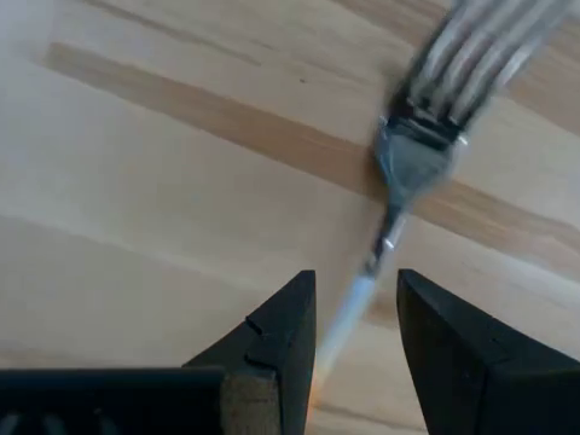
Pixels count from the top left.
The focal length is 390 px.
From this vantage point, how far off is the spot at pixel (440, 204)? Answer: about 0.124 m
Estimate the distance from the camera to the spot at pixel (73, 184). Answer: about 0.116 m
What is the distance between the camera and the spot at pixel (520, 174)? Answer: about 0.121 m
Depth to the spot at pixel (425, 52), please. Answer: about 0.104 m
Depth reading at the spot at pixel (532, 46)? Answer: about 0.105 m
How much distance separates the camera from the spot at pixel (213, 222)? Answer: about 0.123 m
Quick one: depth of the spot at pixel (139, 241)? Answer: about 0.124 m
